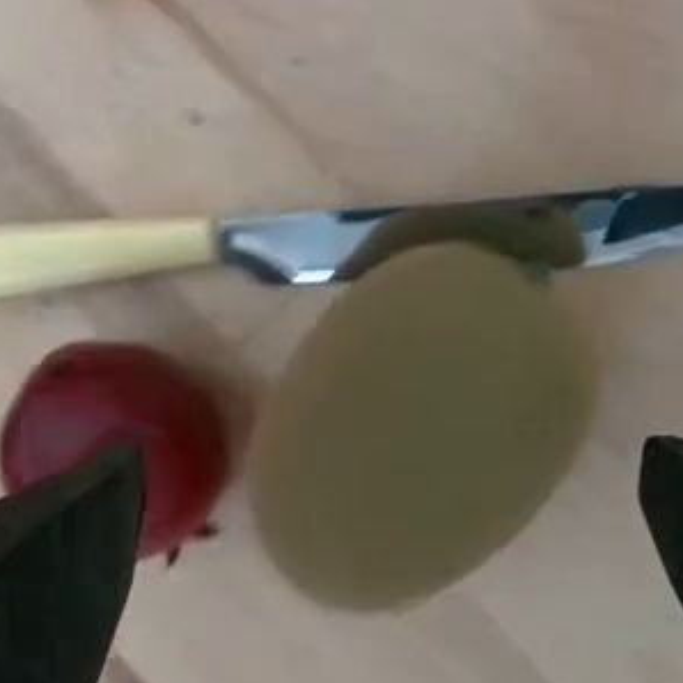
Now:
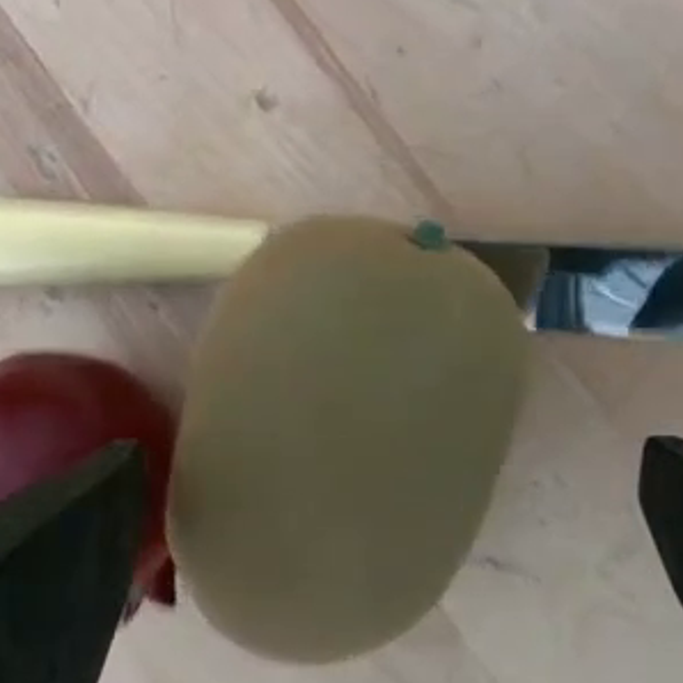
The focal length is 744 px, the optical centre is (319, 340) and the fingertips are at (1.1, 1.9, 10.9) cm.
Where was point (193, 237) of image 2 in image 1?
[154, 236]
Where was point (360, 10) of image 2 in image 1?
[260, 34]
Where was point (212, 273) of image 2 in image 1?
[176, 265]
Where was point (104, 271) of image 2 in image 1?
[88, 275]
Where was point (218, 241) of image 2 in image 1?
[175, 237]
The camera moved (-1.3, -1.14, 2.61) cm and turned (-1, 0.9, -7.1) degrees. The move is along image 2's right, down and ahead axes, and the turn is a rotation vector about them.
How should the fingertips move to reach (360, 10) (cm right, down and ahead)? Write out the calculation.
In image 1: (260, 34)
Lens distortion: small
With the camera's turn undone = (260, 34) rotated by (1, -0.9, 7.1) degrees = (287, 13)
Parallax in x = 287 - 360 = -73 px
Pixels from centre = 287 - 319 = -32 px
Depth = (focal length · move right - pixels from centre · move ahead) / parallax = (744 · (-1.3) - (-32) · 2.61) / (-73) = (-967.2 - (-83.52)) / (-73) = -883.68 / (-73) = 12.1 cm
Right of the camera = (x - centre x) · depth / focal length = (360 - 319) · 12.1 / 744 = 0.7 cm
Down from the camera = (y - centre y) · depth / focal length = (10 - 340) · 12.1 / 744 = -5.4 cm
From the fingertips = (right, down, depth) - fingertips = (0.7, -5.4, 12.1) - (1.1, 1.9, 10.9) = (-0.4, -7.3, 1.2) cm
Between the fingers? no
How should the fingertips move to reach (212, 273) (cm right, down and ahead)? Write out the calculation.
In image 1: (176, 265)
Lens distortion: small
With the camera's turn undone = (176, 265) rotated by (1, -0.9, 7.1) degrees = (175, 234)
Parallax in y = 234 - 273 = -39 px
Pixels from centre = 234 - 340 = -106 px
Depth = (focal length · move down - pixels from centre · move ahead) / parallax = (744 · (-1.14) - (-106) · 2.61) / (-39) = (-848.16 - (-276.66)) / (-39) = -571.5 / (-39) = 14.7 cm
Right of the camera = (x - centre x) · depth / focal length = (212 - 319) · 14.7 / 744 = -2.1 cm
Down from the camera = (y - centre y) · depth / focal length = (273 - 340) · 14.7 / 744 = -1.3 cm
From the fingertips = (right, down, depth) - fingertips = (-2.1, -1.3, 14.7) - (1.1, 1.9, 10.9) = (-3.2, -3.2, 3.8) cm
Between the fingers? no
